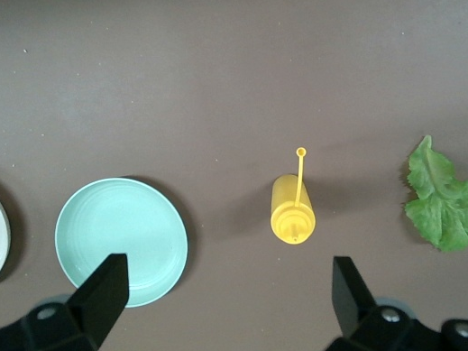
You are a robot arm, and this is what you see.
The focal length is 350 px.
Prompt: Suppose I mirror this picture across its horizontal axis. Would the mint-green plate at <116, 214> then appear on the left or right? Answer in JSON.
Response: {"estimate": "left"}

Prompt: If this image were projected onto a thin screen and watched from behind the screen, would the yellow squeeze bottle at <293, 220> appear to the right or left of the lettuce leaf? Answer in JSON.
Response: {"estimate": "right"}

Prompt: If someone pokes the left side of the lettuce leaf from the camera's perspective, does it slide closer or farther with respect to the yellow squeeze bottle at <293, 220>? Answer in JSON.
Response: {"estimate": "farther"}

Prompt: Suppose a half-photo thumbnail must exclude the mint-green plate at <116, 214>. Which half, left or right, should it show? Answer in JSON.
Response: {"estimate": "right"}

